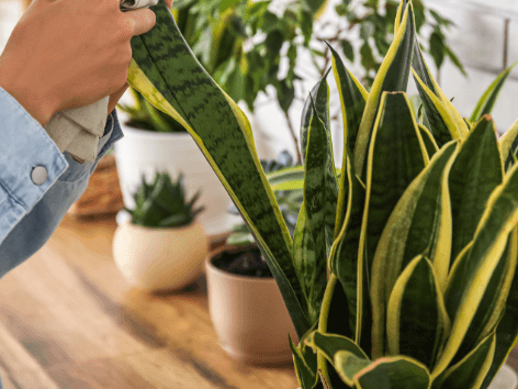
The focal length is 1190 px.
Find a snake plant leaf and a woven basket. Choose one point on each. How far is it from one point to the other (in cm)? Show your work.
Snake plant leaf: at (210, 126), depth ≈ 79.2 cm
Woven basket: at (100, 191), depth ≈ 151.8 cm
Offset across the image ≈ 18.0 cm
Depth offset = 151.8 − 79.2 = 72.6 cm
Total distance = √(offset across the image² + depth offset²) = √(18.0² + 72.6²) = 74.8 cm
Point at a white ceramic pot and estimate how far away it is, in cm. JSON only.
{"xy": [173, 163], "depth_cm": 142.3}
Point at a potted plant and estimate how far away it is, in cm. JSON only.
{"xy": [224, 55], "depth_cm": 142.8}
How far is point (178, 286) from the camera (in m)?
1.29
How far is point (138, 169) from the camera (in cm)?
144.6
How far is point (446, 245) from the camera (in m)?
0.74
